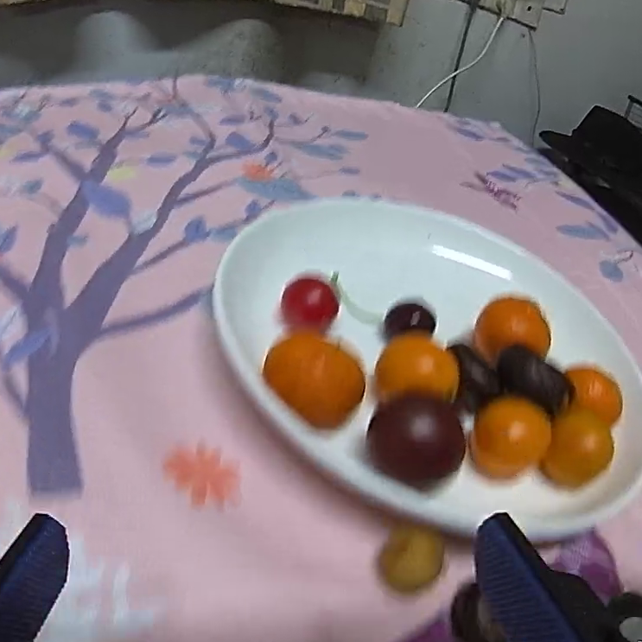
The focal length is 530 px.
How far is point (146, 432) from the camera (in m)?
0.222
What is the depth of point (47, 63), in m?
0.816
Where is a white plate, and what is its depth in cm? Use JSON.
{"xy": [365, 241], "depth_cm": 34.3}
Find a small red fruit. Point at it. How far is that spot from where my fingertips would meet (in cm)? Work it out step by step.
Where the fingertips would meet: at (269, 515), depth ≈ 13.1 cm
Small red fruit: at (310, 303), depth ≈ 26.3 cm
Ahead = object depth - fingertip depth = 26.3 - 13.1 = 13.2 cm
Right of the fingertips ≈ 2.0 cm
Down from the fingertips ≈ -7.1 cm
Distance = √(ahead² + right² + down²) = √(13.2² + 2.0² + (-7.1)²) = 15.1 cm
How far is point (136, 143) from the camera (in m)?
0.417
